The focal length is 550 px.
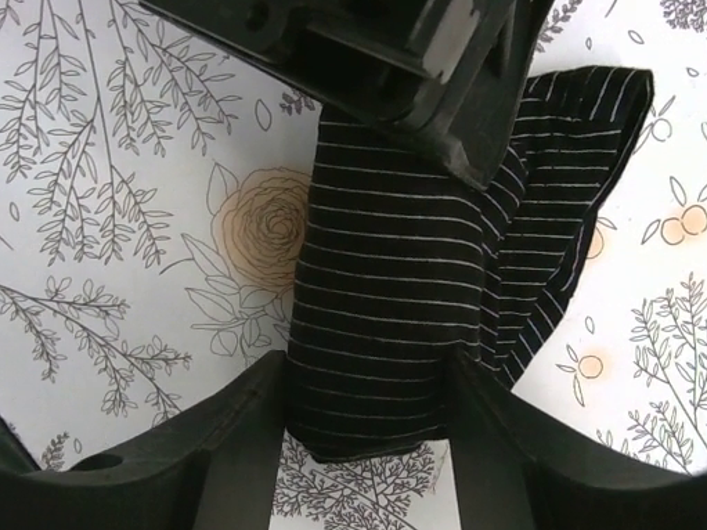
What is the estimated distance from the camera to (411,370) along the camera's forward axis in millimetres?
136

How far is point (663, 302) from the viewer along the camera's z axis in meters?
0.177

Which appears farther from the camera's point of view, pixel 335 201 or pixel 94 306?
pixel 94 306

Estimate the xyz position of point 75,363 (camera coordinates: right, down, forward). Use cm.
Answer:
(-9.2, 3.3, 18.0)

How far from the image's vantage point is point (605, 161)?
0.515 feet

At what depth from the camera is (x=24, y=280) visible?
17.7 centimetres

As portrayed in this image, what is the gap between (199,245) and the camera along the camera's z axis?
0.577 ft

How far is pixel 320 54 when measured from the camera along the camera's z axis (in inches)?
3.01

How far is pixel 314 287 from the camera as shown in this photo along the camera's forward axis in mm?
138

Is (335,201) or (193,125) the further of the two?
(193,125)

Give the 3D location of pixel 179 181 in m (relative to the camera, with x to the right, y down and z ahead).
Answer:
(-0.055, -0.026, 0.173)

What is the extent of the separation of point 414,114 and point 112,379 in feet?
0.498

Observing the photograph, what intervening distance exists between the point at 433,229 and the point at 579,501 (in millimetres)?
88

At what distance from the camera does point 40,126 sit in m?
0.172

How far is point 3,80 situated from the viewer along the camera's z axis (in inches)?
6.71

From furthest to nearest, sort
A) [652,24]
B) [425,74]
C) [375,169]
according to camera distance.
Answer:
[652,24]
[375,169]
[425,74]

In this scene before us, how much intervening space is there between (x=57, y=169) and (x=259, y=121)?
0.214 ft

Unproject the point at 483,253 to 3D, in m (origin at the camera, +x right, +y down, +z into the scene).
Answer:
(0.037, -0.003, 0.152)

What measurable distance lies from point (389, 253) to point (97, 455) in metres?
0.078

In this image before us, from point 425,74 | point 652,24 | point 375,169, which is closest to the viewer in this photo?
point 425,74

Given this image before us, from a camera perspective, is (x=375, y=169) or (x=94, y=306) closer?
(x=375, y=169)

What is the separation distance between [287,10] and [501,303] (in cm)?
12.0

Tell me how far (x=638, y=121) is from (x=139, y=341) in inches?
6.65
